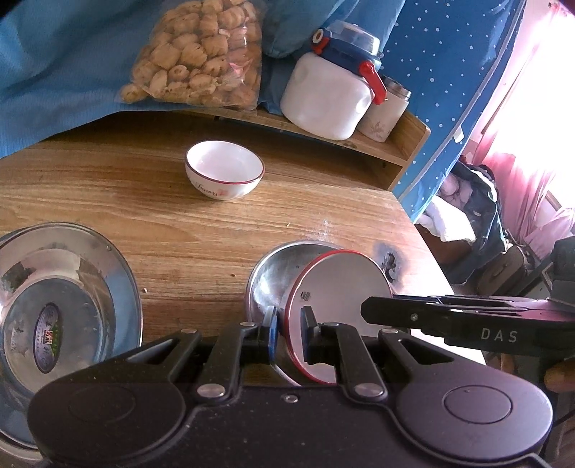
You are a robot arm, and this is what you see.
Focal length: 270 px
Q: Need the camera-distance difference: the spot at [468, 220] minus the spot at [182, 294].
A: 99.6 cm
Q: How far apart are the spot at [468, 220] and the spot at [331, 222] in real space, point to point?
A: 124.6 cm
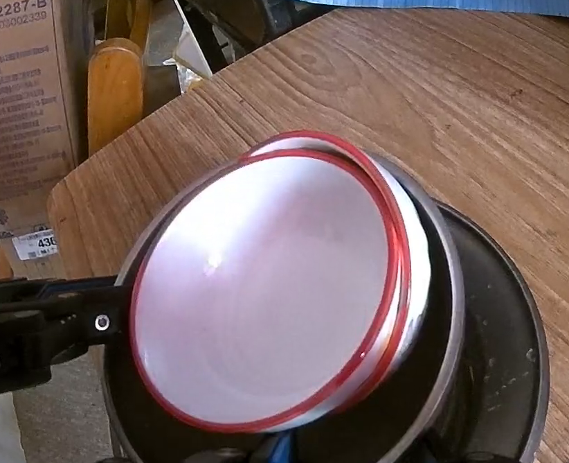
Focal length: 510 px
Q: Need the camera-distance difference: the spot at [232, 299] minus the spot at [332, 423].
A: 2.7 cm
Q: How far apart are the spot at [332, 423] and the spot at [459, 296] in real space, point to point?
A: 4.2 cm
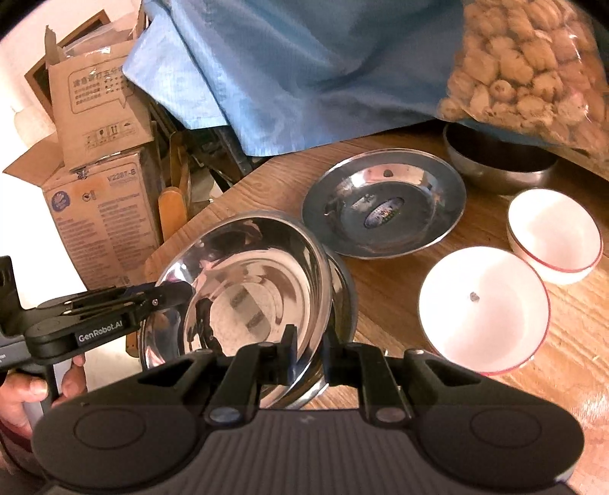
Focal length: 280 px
Q: Need the camera-distance difference: the spot at [317, 195] minus the spot at [225, 342].
A: 11.3 cm
Q: How far apart are the spot at [85, 217] and the spot at [463, 296] in real space, point to point?
A: 54.8 cm
